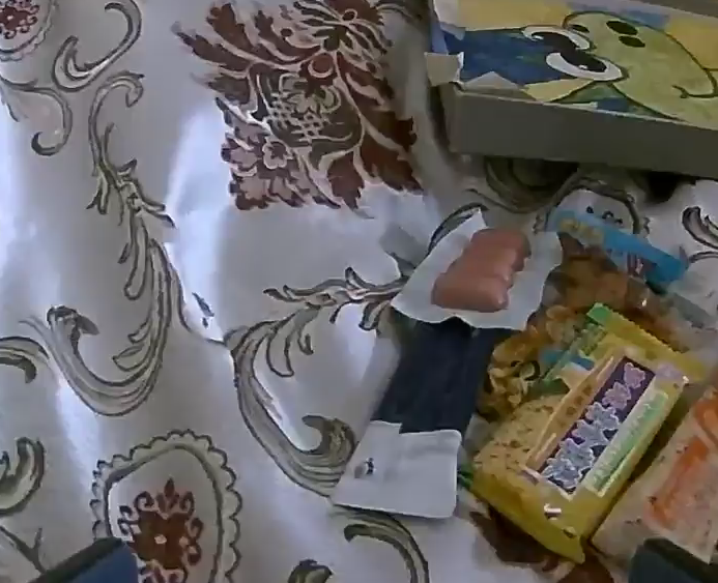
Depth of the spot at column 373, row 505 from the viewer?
roughly 266 millimetres
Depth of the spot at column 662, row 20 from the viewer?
roughly 582 millimetres
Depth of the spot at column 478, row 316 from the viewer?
roughly 343 millimetres
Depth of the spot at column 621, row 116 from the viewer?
roughly 380 millimetres
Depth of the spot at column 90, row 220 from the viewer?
roughly 351 millimetres
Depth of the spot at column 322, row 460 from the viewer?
roughly 288 millimetres
